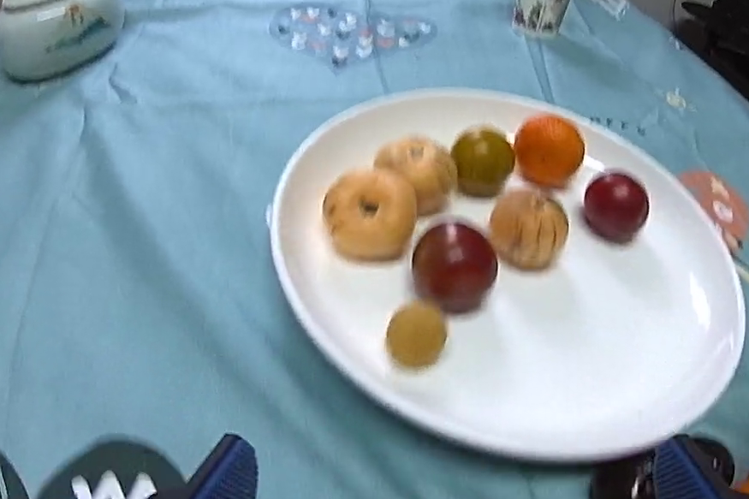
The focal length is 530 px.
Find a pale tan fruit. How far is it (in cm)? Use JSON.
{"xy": [371, 216], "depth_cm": 24.7}
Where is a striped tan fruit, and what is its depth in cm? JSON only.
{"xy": [529, 228], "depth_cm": 25.7}
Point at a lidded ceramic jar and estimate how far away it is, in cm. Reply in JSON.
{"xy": [58, 21], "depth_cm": 30.5}
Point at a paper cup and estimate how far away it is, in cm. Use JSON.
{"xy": [544, 0], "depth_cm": 49.4}
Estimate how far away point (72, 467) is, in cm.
16.6
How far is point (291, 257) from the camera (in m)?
0.226
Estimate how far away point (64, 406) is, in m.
0.181
